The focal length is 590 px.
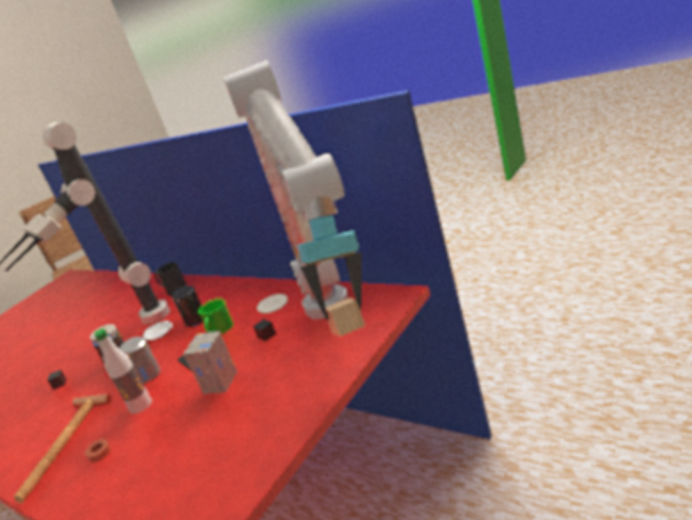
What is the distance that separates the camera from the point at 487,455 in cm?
186.5

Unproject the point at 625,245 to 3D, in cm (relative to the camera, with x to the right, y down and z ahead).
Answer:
(117.7, -5.8, 270.1)

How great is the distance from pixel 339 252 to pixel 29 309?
1.682 metres

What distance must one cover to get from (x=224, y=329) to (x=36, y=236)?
587 mm

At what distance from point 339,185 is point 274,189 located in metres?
0.263

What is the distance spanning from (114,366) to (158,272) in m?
0.675

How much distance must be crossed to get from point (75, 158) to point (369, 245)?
2.892 feet

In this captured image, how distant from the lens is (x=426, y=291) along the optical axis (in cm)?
156.7

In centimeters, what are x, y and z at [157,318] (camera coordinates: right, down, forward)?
(-60.7, 18.7, 182.9)

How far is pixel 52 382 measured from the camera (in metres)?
1.622

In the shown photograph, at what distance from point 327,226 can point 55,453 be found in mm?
848

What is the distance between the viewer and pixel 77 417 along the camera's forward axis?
55.98 inches

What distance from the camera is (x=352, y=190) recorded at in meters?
1.671

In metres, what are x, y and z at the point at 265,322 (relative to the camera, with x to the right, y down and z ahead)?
(-0.218, 0.166, 1.557)

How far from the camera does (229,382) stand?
140.9 centimetres

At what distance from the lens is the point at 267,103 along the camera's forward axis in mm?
1264

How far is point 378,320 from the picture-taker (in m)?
1.488

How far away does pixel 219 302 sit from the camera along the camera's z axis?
1680 millimetres
